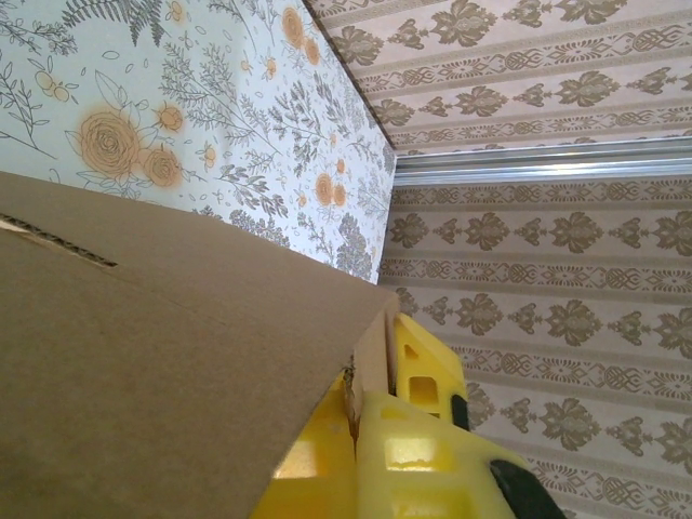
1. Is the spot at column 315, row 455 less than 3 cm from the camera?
No.
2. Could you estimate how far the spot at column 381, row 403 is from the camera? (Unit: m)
Around 0.083 m.
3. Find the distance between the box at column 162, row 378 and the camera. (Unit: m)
The box at column 162, row 378 sits about 0.076 m away.
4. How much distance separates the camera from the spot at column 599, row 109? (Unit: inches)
Looks like 22.7 in.
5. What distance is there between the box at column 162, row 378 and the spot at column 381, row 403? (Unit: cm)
Around 4.1 cm.
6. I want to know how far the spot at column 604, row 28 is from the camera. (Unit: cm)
Roughly 45.6 cm.
